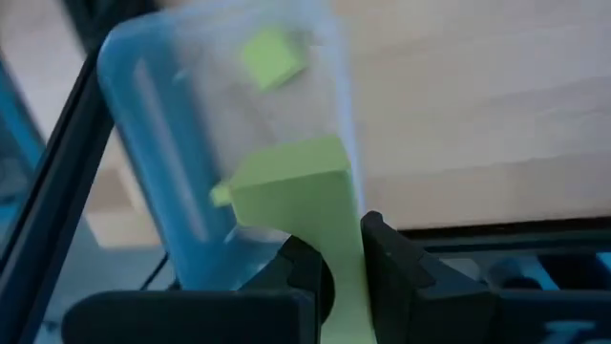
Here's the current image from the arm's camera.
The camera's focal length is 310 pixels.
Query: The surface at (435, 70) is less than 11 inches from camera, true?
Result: Yes
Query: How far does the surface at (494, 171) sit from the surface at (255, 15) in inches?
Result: 8.2
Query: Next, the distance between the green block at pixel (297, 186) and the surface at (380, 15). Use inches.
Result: 7.3
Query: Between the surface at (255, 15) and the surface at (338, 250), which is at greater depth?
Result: surface at (255, 15)
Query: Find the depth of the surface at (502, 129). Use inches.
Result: 8.2
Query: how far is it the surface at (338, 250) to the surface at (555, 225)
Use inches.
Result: 8.7
